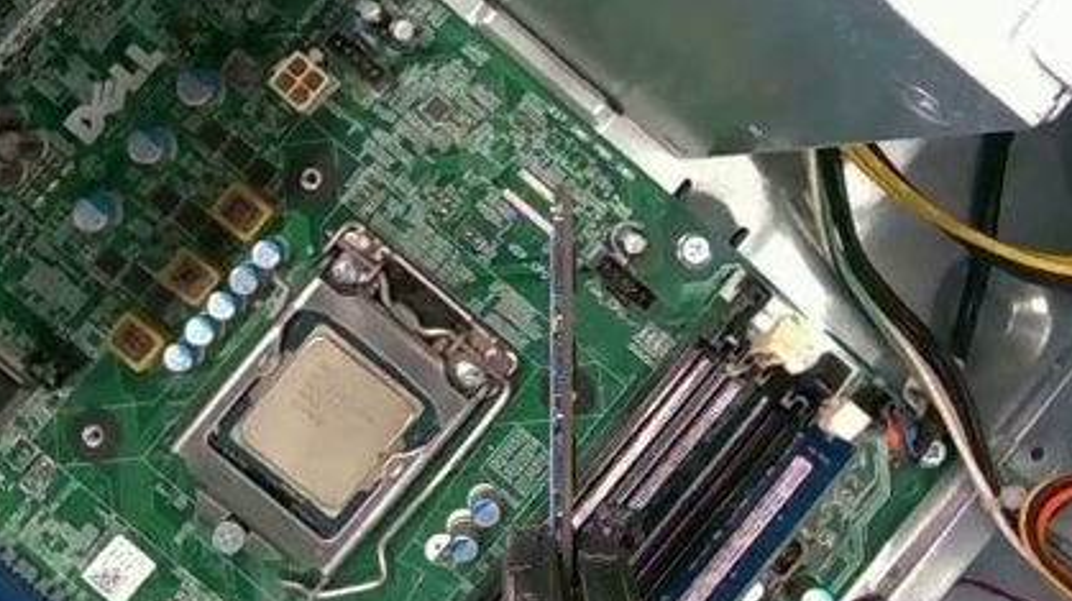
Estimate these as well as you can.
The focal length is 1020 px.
Figure out the length of the CPU socket. Answer: 2.7 inches
How wide is the CPU socket, so I know how far to open the claw? Answer: 1.8 inches
Now find how far the motherboard at pixel (175, 366) is from the CPU socket at pixel (338, 415). Answer: 1.5 inches
What is the distance between the camera and the motherboard at pixel (175, 366)? Answer: 8.6 inches
What is the distance between the camera and the CPU socket? Answer: 8.8 inches
